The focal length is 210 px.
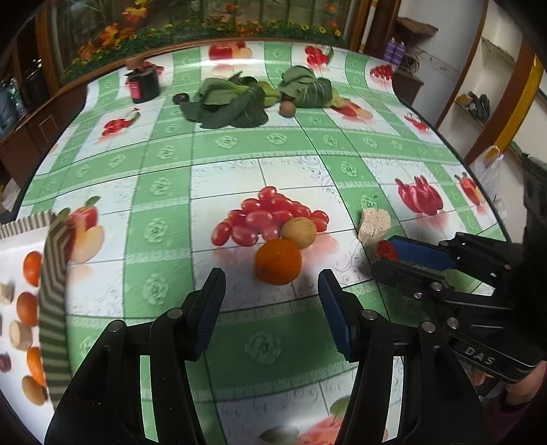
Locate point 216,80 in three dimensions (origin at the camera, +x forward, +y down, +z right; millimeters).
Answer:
(220, -184, -70)

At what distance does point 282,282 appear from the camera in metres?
0.132

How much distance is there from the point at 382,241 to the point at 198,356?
137mm

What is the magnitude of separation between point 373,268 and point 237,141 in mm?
186

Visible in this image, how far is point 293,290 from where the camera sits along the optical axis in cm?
14.1

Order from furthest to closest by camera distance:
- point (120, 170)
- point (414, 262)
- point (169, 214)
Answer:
point (120, 170), point (169, 214), point (414, 262)

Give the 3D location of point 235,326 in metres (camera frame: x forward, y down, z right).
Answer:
(0.123, 0.066, -0.023)

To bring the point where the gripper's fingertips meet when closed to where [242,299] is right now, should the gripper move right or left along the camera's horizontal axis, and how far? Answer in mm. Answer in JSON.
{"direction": "left", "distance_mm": 19}

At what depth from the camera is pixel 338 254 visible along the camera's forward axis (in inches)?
6.25

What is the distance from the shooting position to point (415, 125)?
344 millimetres

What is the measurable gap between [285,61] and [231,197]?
382mm

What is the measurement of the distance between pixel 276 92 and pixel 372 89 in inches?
12.52

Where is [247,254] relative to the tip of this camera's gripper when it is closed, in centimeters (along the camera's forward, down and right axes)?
(2.1, -1.3, -1.7)

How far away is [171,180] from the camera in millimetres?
182

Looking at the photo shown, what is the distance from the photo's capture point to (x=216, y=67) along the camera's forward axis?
1.107 ft

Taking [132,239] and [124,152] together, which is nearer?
[132,239]

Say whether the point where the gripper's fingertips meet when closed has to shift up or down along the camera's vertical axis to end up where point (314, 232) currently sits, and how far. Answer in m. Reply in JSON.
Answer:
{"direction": "up", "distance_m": 0.029}

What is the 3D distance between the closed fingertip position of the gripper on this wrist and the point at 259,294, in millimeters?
16

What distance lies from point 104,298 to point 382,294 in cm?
21.8

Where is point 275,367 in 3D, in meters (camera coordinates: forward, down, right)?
(0.111, 0.091, 0.003)

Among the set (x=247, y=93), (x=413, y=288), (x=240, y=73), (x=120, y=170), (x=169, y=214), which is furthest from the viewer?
(x=240, y=73)

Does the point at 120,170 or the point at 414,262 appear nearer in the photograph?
the point at 414,262

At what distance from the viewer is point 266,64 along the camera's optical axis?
0.353 metres

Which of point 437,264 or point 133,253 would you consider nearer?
point 437,264

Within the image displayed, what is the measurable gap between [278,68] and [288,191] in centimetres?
34.6

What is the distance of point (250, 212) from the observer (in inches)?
6.73

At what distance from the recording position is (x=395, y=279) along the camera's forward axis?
113 mm
